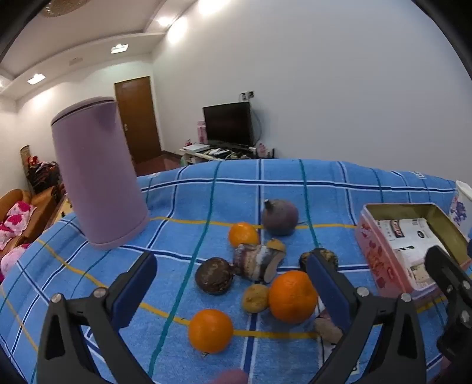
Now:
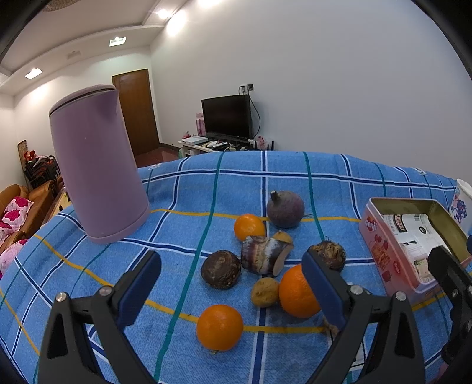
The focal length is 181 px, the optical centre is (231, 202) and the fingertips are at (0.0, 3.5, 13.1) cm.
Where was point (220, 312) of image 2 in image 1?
[210, 316]
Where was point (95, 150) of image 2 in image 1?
[96, 160]
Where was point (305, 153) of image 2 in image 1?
[301, 161]
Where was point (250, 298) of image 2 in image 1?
[242, 303]
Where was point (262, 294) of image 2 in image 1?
[252, 300]
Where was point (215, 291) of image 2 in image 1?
[208, 296]
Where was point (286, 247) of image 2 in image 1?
[277, 254]
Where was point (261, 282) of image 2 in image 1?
[252, 288]
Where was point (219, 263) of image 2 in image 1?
[212, 269]
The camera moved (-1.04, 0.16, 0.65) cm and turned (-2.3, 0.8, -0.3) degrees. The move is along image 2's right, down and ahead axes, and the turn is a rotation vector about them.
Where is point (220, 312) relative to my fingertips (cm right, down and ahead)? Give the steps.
Same point in image 1: (210, 316)
Lens distortion: too large to triangulate
Depth by eye ≈ 11.8 cm
Right of the camera ≈ -0.8 cm
Down from the camera ≈ 8.3 cm
Offset = (right, down, depth) − fingertips = (-0.8, 8.3, 11.8) − (0.0, 3.5, 13.1) = (-0.8, 4.8, -1.3) cm
Would closing now pinch that exact spot? no
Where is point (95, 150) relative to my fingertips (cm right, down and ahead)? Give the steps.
Same point in image 1: (96, 160)
Lens distortion: too large to triangulate
Depth by eye ≈ 18.2 cm
Right of the camera ≈ -17.9 cm
Down from the camera ≈ -6.8 cm
Offset = (right, down, depth) − fingertips = (-17.9, -6.8, 18.2) − (0.0, 3.5, 13.1) = (-17.9, -10.3, 5.1) cm
Would closing now pinch that exact spot? no
